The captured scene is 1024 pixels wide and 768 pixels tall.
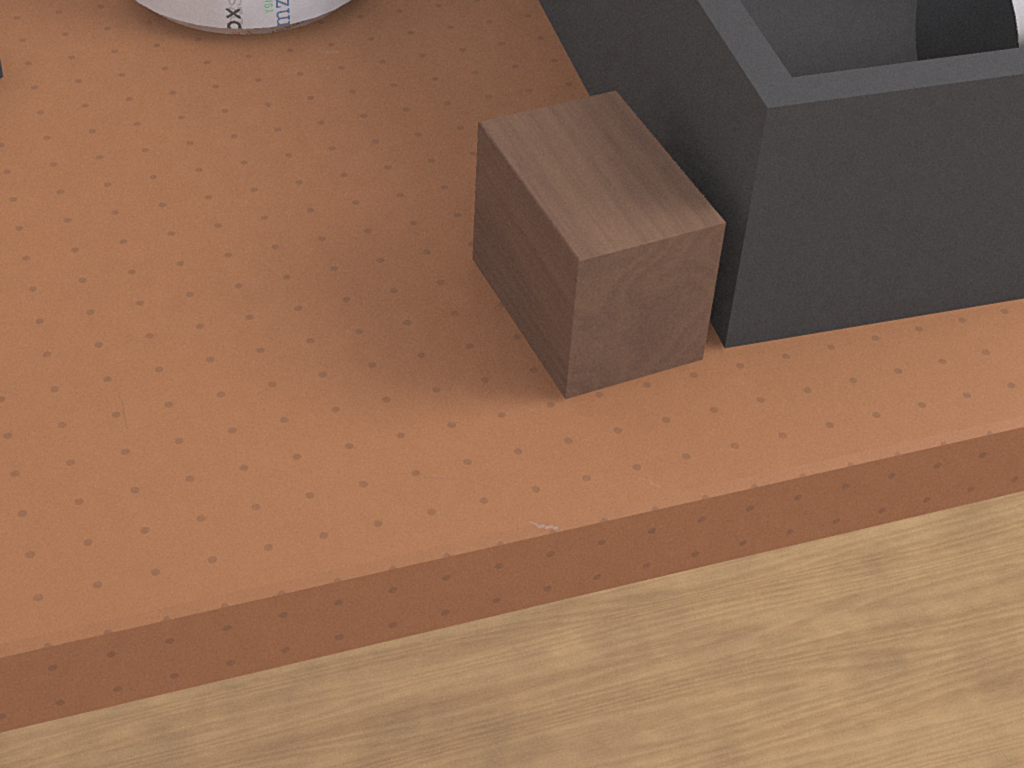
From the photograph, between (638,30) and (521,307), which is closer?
(521,307)

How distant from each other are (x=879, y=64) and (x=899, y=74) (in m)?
0.136

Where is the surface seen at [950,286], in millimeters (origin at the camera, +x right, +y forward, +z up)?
(115, 466, 25)

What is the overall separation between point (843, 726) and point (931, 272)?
1105 mm

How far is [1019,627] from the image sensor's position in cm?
159.0

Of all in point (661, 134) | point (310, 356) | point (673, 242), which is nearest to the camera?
point (673, 242)

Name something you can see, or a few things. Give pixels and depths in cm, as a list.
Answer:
- block (594, 242): 41.5 cm

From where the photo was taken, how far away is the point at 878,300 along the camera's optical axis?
46.2 centimetres

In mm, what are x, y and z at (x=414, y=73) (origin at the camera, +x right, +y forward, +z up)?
(-29, 540, 94)

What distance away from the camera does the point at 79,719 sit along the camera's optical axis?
1473 mm

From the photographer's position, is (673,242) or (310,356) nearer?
(673,242)

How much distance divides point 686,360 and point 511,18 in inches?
6.41

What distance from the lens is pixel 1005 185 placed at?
44.6 centimetres

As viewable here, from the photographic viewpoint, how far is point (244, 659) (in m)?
0.408

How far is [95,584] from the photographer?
39.4 cm

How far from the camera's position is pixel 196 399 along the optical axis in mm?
436

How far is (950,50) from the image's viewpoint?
0.508m

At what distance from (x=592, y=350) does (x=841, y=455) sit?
0.066 m
